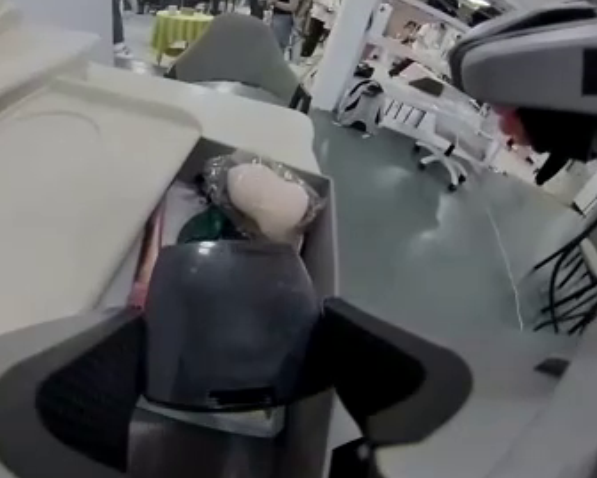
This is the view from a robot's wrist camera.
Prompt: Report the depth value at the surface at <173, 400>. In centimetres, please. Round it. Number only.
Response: 10

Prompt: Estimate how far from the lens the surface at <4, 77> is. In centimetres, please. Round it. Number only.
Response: 10

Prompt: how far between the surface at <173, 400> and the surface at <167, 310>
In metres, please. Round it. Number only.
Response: 0.04

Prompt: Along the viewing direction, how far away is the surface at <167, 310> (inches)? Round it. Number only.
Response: 4

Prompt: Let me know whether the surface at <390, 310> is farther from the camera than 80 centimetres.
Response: yes

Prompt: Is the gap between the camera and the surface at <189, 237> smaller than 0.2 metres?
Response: yes

